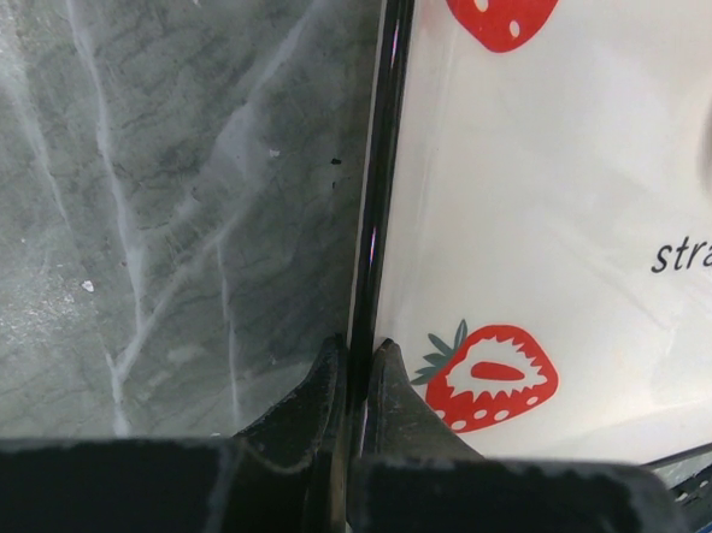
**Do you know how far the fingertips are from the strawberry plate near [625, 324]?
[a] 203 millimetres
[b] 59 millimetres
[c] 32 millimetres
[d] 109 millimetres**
[d] 109 millimetres

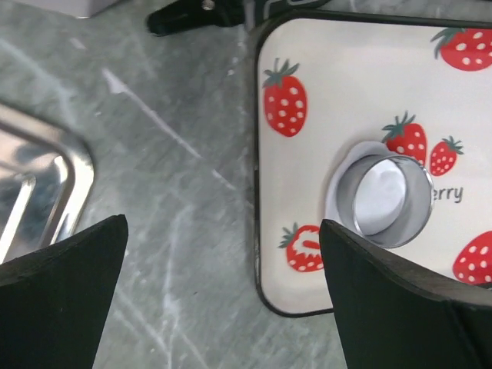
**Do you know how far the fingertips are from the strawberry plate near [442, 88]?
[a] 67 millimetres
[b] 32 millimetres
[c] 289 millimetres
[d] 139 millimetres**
[c] 289 millimetres

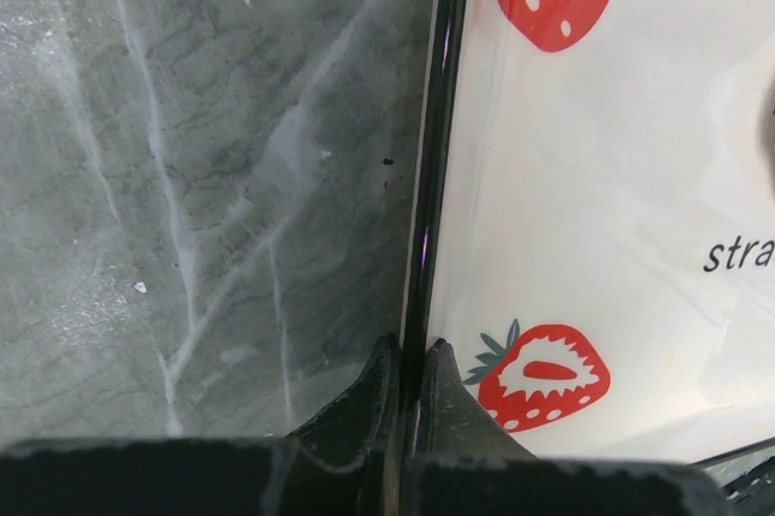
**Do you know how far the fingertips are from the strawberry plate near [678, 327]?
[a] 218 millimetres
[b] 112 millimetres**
[b] 112 millimetres

